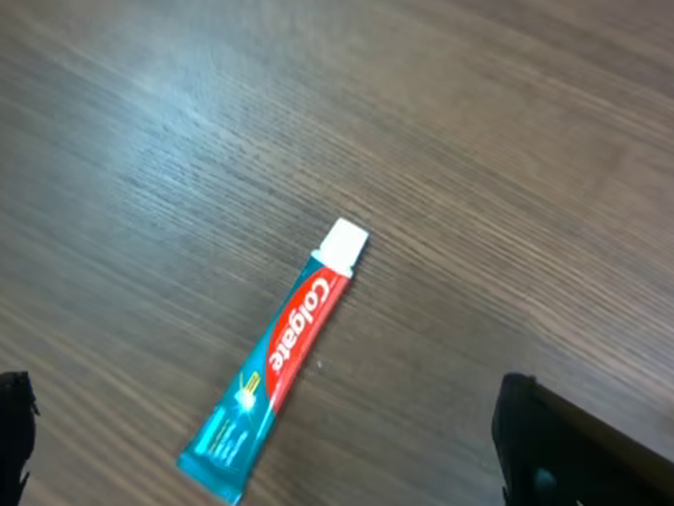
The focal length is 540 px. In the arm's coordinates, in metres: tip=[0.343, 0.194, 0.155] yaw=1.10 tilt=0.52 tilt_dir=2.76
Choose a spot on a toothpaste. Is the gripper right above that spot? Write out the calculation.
Toothpaste: at (220, 455)
Spot straight below the gripper: (280, 302)
Gap right in the image ≈ -0.028 m
Gap up in the image ≈ -0.073 m
Image right, in the arm's axes = (cos(yaw), sin(yaw)) = (cos(1.10), sin(1.10)) = (0.454, 0.891)
Image up, in the arm's axes = (-sin(yaw), cos(yaw)) = (-0.891, 0.454)
Move = gap right * image right + gap up * image up = -0.028 * (0.454, 0.891) + (-0.073) * (-0.891, 0.454) = (0.052, -0.058) m
New position = tip + move = (0.343, 0.194) + (0.052, -0.058) = (0.395, 0.136) m
Length of the move = sqrt(0.052^2 + (-0.058)^2) = 0.078 m
Lined up (within 0.02 m)? 0.078 >= 0.02, so no
